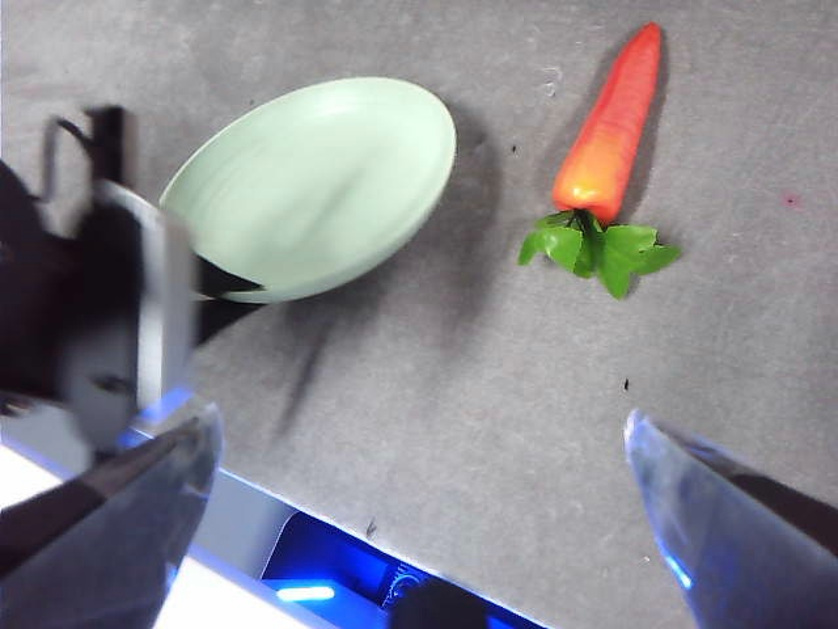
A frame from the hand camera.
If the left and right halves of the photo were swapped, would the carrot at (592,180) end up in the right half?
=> no
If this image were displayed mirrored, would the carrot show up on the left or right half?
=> left
